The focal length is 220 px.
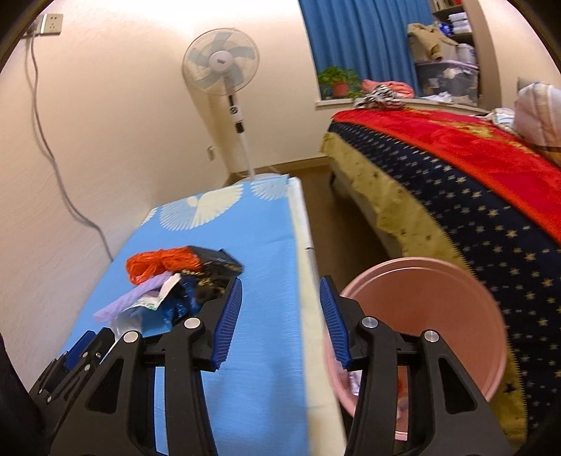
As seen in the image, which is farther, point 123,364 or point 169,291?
point 169,291

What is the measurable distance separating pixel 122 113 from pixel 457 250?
0.90 meters

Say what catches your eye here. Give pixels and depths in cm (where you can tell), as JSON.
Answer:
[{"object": "bed", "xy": [473, 196]}, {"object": "pink bin", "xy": [421, 316], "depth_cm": 28.9}, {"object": "standing fan", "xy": [224, 67], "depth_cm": 89.3}, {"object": "cable", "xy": [52, 158]}]

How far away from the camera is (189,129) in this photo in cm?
98.1

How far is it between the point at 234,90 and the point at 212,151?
0.42m

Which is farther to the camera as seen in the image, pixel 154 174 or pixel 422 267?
pixel 154 174

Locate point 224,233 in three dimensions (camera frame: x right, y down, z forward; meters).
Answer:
(-0.111, 0.005, 0.427)

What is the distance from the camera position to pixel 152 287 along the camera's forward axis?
0.843ft

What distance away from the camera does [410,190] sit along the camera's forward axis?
0.37 metres

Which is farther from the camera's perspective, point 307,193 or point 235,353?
point 307,193

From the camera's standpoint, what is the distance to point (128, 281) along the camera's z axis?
34.8 centimetres

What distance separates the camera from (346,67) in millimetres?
1591

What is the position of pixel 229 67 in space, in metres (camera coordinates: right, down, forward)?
(-0.279, -0.905, 0.923)

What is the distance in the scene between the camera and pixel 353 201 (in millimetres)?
1126

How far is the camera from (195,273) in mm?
293

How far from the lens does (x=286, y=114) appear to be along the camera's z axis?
1368 mm

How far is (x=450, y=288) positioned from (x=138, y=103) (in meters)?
0.98

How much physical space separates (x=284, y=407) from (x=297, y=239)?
25.6 cm
